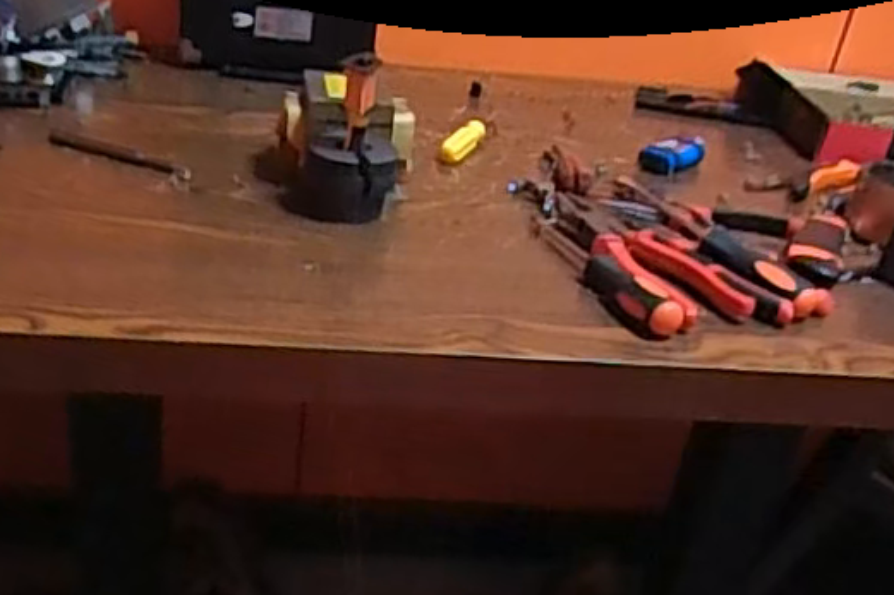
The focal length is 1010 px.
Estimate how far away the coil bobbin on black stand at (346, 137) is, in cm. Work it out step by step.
Opposite edges: (356, 53), (355, 224)
Actual size ≈ 13.1 cm
Apparent size = √((356 - 355)² + (224 - 53)²) = 171 px
Depth = focal length · actual size / apparent size = 1010 · 13.1 / 171 = 77.4 cm
